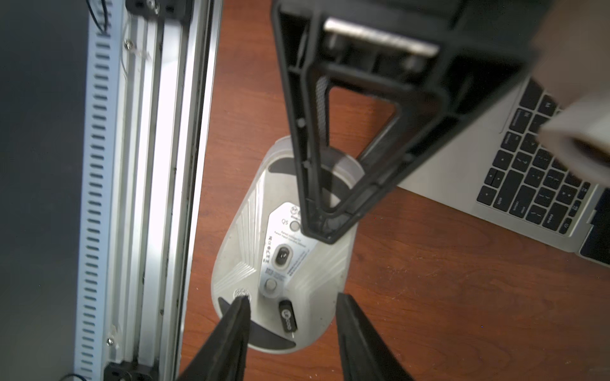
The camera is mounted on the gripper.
Input: I'd like the distance from the camera to the grey mouse located at 237,257. [cm]
Output: ~10.1 cm.
Input: how far forward along the gripper's axis is the laptop located at 462,184 relative to the finger tips
[cm]
Output: ~15.2 cm.
Input: Which way must you shift to be aligned with the laptop located at 462,184: left or right?
Output: Right.
Input: How far do the arm's fingertips sit from the wireless mouse receiver located at 288,318? [cm]
Output: ~0.9 cm.
Input: What planar nudge makes the fingers point straight at the grey mouse located at 237,257? [cm]
Output: Left: 2.8 cm and up: 1.6 cm.
